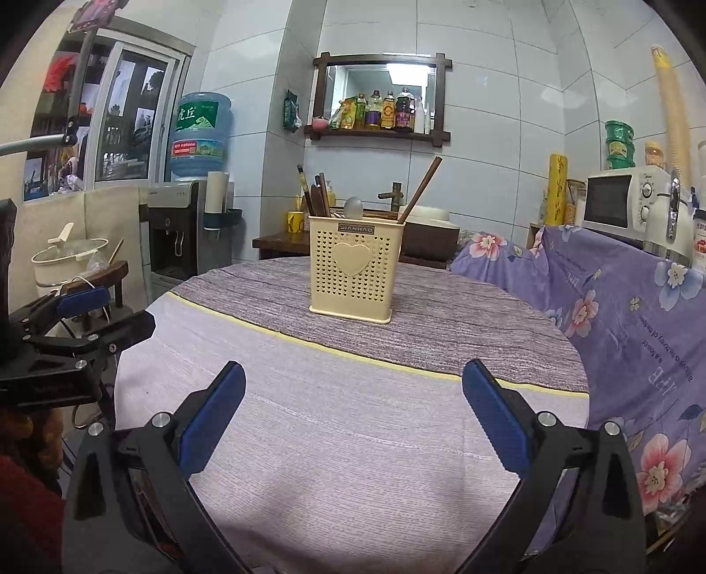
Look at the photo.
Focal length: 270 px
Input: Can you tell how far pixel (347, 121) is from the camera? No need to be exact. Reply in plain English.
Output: Roughly 1.22 metres from the viewpoint.
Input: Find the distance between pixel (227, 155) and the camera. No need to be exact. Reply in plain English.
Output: Pixel (227, 155) sits about 1.09 metres away.
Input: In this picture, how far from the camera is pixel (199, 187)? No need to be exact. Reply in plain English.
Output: Close to 0.90 metres.
